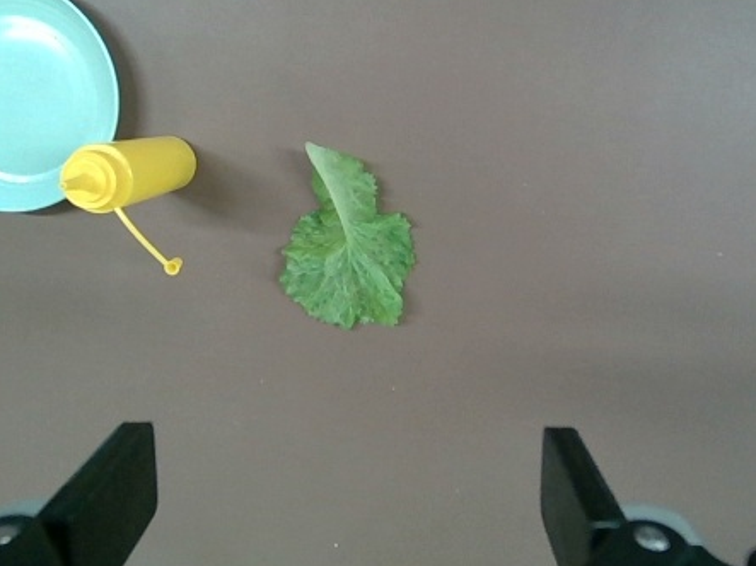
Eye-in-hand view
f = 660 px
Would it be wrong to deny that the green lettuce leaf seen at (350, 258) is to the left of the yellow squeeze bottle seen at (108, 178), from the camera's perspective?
no
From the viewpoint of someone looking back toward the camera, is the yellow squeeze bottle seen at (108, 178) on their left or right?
right
